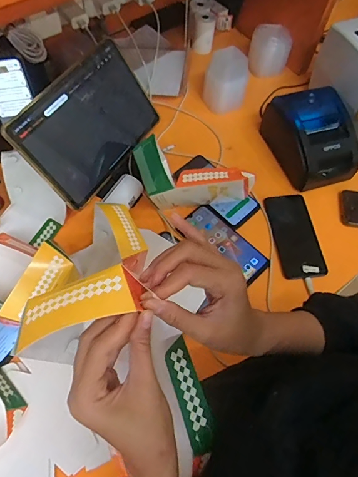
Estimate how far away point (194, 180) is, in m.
0.562
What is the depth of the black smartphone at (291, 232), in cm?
64.3
